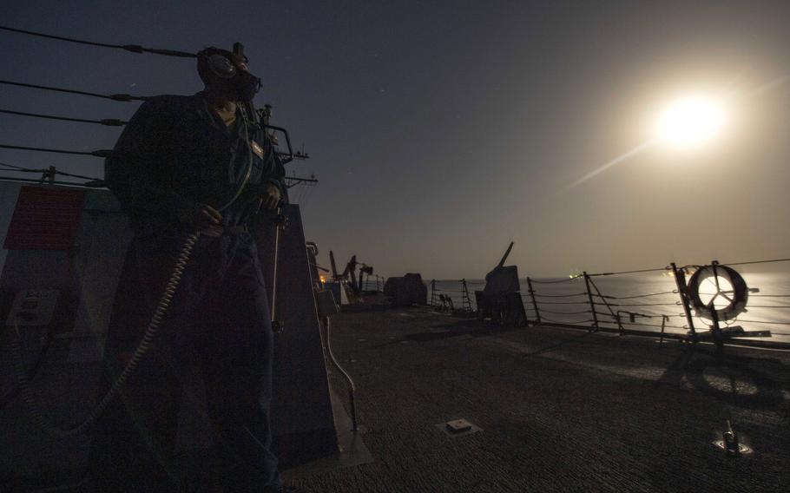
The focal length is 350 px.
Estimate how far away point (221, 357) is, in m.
1.689
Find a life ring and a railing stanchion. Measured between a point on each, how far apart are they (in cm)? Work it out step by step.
Life ring: at (728, 295), depth ≈ 418.3 cm
Railing stanchion: at (683, 298), depth ≈ 450.2 cm
Gap across the image ≈ 28.7 cm
Depth gap = 450.2 − 418.3 = 31.9 cm
Straight-line distance = √(gap across the image² + depth gap²) = √(28.7² + 31.9²) = 42.9 cm
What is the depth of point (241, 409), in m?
1.650
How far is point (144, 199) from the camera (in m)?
1.651
